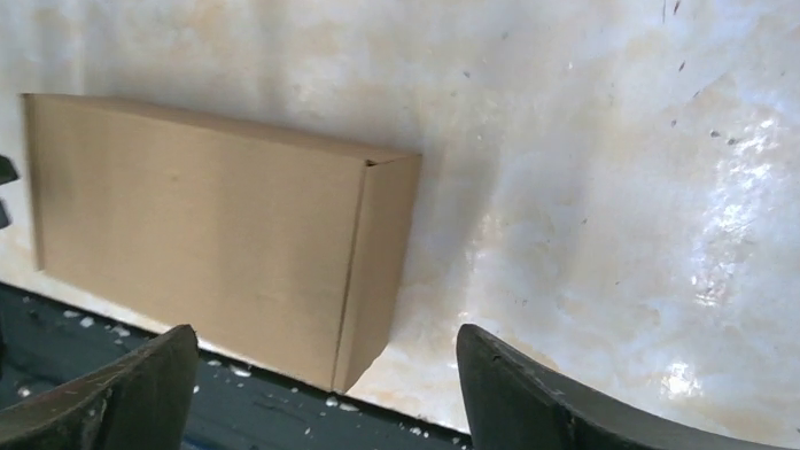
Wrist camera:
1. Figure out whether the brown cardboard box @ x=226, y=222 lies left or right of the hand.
left
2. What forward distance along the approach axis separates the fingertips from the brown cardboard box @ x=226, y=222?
0.060 meters
